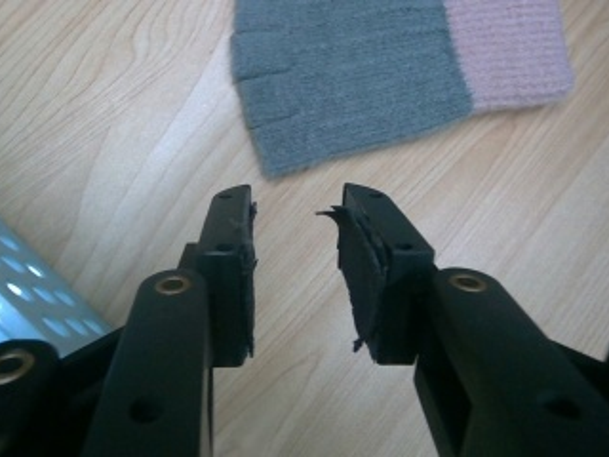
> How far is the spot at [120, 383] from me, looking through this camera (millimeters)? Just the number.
53
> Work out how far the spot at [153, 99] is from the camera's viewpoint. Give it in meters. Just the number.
0.184
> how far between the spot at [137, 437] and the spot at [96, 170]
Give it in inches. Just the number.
6.1
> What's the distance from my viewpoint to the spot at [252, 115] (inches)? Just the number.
7.3
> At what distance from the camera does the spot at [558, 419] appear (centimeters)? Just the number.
5.1
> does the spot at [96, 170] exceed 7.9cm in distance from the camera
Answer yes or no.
yes
